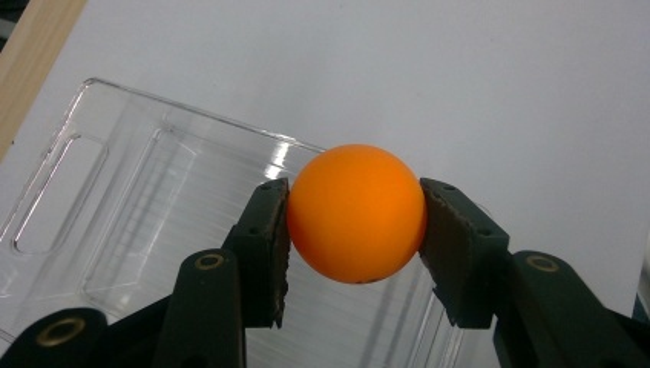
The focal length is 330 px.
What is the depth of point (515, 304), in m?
0.06
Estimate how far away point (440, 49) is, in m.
0.27
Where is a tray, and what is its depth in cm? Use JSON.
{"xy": [149, 172], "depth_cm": 28.1}
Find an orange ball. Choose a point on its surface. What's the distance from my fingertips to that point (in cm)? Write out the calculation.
Where the fingertips would meet: at (353, 206), depth ≈ 11.4 cm
Orange ball: at (357, 206), depth ≈ 7.3 cm
Ahead = object depth - fingertip depth = 7.3 - 11.4 = -4.1 cm
Right of the fingertips ≈ -0.2 cm
Down from the fingertips ≈ -0.3 cm
Distance = sqrt(ahead^2 + right^2 + down^2) = sqrt((-4.1)^2 + (-0.2)^2 + (-0.3)^2) = 4.1 cm
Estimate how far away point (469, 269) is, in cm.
6.6
